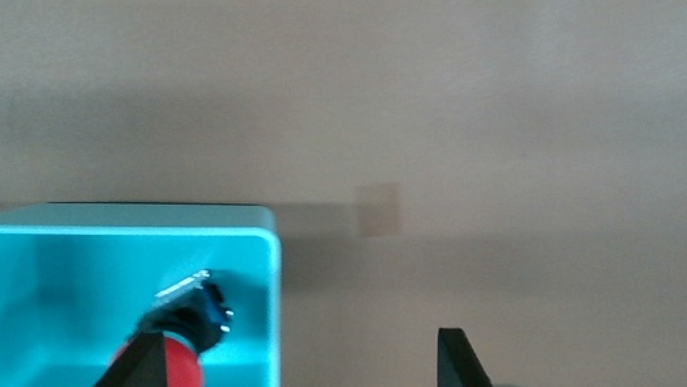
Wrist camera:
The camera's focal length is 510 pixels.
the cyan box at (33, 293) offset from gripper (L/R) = Left: 5.8 inches.
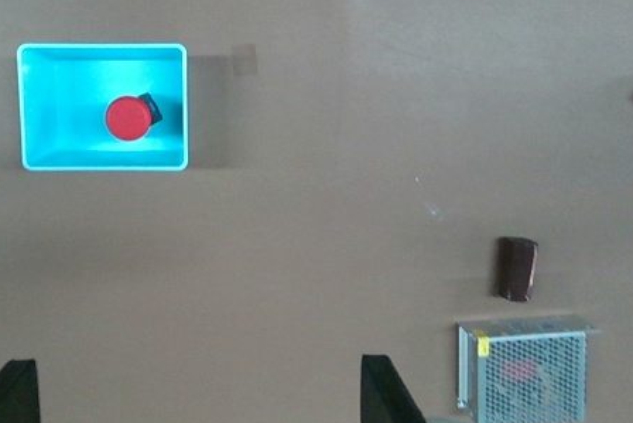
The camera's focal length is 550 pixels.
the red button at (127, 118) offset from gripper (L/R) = Left: 3.3 inches.
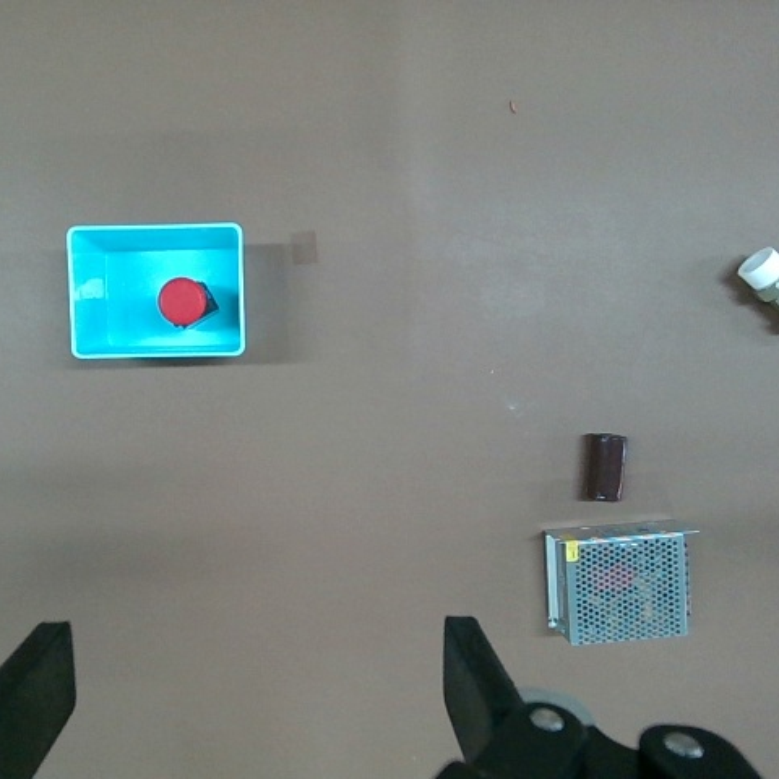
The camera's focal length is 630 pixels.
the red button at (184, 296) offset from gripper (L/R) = Left: 3.3 inches.
